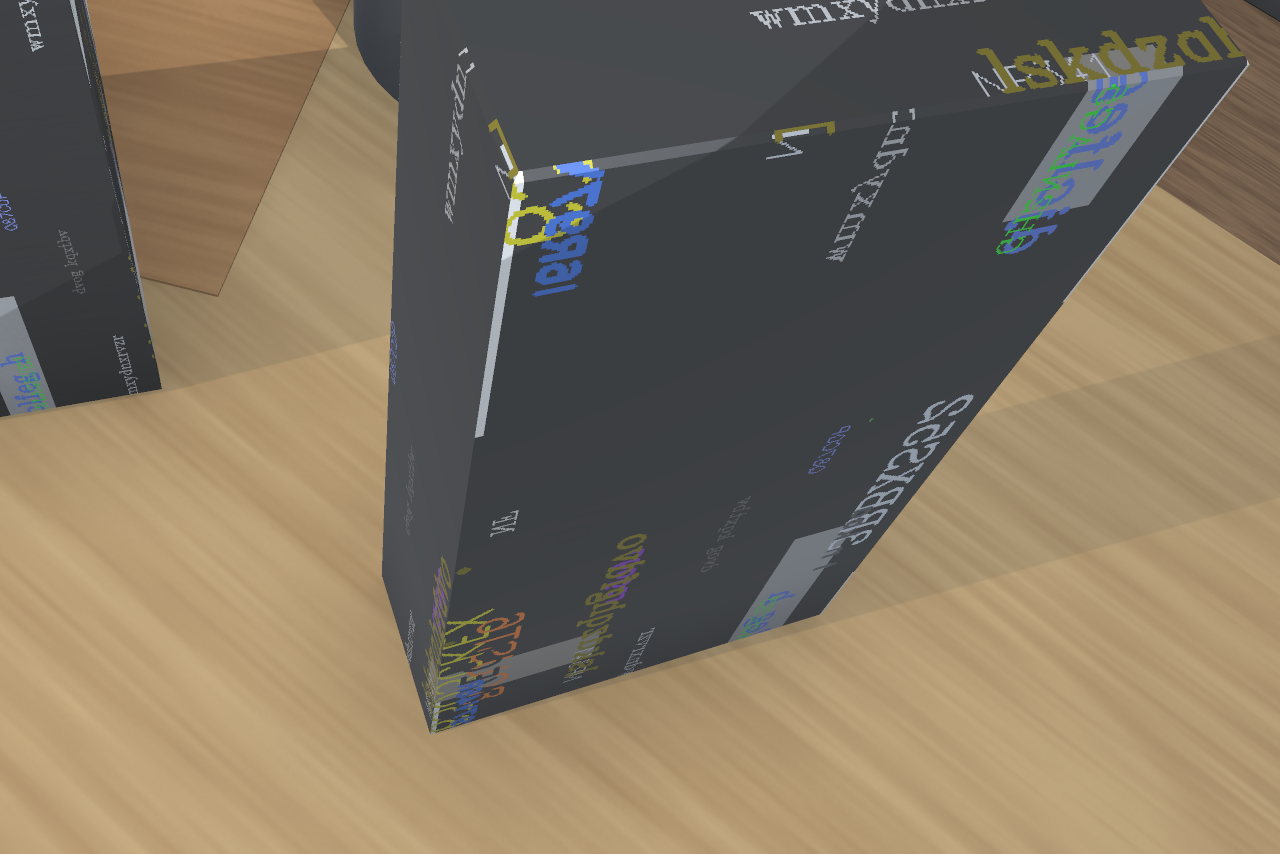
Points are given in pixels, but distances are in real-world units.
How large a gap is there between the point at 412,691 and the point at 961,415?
0.427 ft

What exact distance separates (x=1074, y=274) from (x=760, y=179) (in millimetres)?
72

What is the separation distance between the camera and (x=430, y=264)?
0.17 metres

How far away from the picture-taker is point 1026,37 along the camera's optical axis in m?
0.15

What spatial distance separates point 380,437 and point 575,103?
0.607ft

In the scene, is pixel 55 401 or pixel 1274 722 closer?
pixel 55 401

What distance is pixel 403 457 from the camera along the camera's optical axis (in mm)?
221

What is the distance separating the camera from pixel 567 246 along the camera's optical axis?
5.35 inches

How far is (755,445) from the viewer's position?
0.656 feet

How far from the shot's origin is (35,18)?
202 mm

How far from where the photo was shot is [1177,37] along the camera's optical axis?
15.4 centimetres

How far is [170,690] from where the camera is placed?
26.3cm

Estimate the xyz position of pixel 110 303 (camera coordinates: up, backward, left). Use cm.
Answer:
(2.6, -26.5, 11.0)

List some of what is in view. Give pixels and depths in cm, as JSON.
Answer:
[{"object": "box", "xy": [725, 296], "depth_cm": 15.7}]

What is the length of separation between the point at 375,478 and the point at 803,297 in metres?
0.16

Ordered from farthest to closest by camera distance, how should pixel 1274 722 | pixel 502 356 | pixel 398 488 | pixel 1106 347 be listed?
pixel 1106 347 → pixel 1274 722 → pixel 398 488 → pixel 502 356

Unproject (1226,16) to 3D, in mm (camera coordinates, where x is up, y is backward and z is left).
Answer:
(522, -1620, -746)

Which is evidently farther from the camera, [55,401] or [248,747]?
[55,401]
